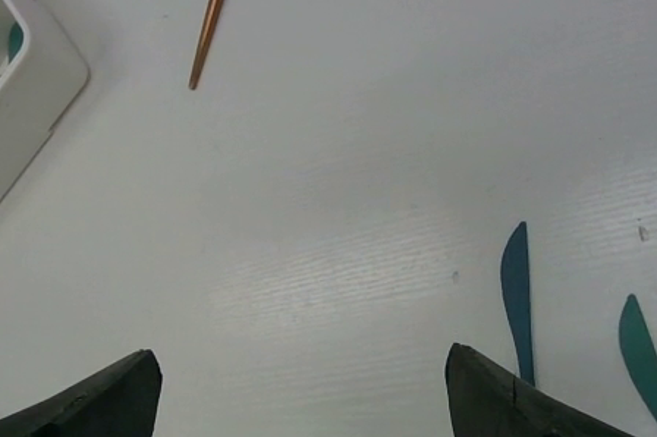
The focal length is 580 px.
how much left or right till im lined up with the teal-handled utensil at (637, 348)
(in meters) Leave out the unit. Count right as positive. 0.154
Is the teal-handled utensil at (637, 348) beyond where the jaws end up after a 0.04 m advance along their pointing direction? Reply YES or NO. YES
